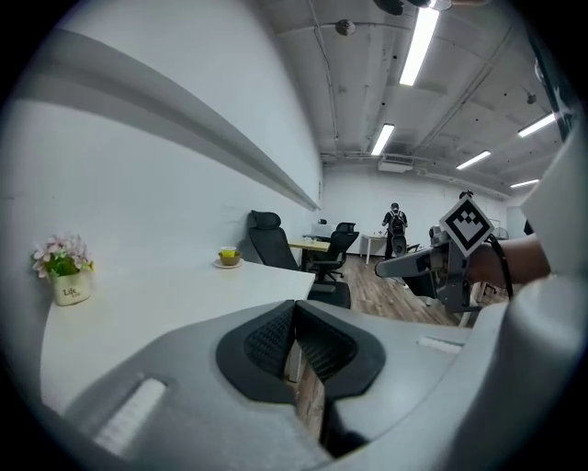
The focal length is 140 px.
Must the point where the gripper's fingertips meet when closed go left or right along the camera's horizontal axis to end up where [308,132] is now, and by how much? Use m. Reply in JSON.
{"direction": "right", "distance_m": 0.255}

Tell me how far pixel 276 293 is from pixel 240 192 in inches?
31.46

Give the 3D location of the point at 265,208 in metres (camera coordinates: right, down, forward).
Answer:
(-0.275, -0.252, 1.333)

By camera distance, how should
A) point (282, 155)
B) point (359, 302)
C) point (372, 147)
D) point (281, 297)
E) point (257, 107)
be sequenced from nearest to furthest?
point (281, 297) → point (257, 107) → point (282, 155) → point (359, 302) → point (372, 147)

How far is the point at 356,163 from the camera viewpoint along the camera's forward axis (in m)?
4.075

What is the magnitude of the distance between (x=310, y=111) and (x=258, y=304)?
3267 millimetres

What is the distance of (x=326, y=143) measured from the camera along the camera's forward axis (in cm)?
331.3

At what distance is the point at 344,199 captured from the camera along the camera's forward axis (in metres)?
4.239

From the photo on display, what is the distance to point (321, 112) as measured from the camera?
2.233 m

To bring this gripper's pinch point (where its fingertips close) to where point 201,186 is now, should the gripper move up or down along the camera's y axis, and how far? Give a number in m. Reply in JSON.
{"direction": "up", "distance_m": 0.310}

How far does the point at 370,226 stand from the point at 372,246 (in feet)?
2.098

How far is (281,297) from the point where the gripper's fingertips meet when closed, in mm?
331

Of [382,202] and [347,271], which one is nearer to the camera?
[347,271]

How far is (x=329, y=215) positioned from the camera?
440.0cm

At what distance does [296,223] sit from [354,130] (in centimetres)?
272.1

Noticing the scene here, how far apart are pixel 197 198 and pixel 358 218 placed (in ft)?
14.213

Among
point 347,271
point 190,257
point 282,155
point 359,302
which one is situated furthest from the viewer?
point 347,271

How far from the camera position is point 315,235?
9.166ft

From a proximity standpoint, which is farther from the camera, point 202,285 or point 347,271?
point 347,271

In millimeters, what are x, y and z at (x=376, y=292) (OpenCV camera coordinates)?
(1254, 901, 1842)

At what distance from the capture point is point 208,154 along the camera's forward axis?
64.2 centimetres

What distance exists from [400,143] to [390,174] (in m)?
1.096

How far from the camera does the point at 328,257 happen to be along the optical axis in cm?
211.5

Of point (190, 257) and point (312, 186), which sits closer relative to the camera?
point (190, 257)

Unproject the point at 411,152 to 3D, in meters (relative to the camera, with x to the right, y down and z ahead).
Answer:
(3.478, -2.430, 3.027)

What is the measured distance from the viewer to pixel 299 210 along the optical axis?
2.496m

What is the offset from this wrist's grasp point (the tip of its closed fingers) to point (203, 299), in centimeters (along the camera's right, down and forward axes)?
(-26.9, 13.6, 22.8)
